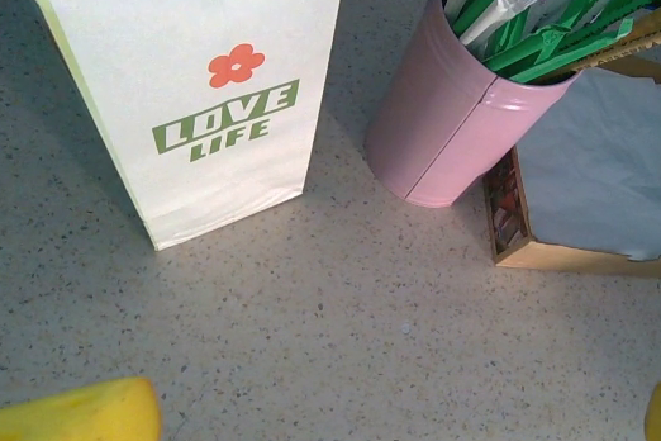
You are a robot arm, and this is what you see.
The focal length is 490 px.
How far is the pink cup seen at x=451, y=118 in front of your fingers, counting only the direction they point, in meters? 0.239 m
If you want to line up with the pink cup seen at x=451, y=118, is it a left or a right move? right
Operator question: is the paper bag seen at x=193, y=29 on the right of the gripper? no
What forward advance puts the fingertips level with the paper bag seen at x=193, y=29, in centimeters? 12.4 cm
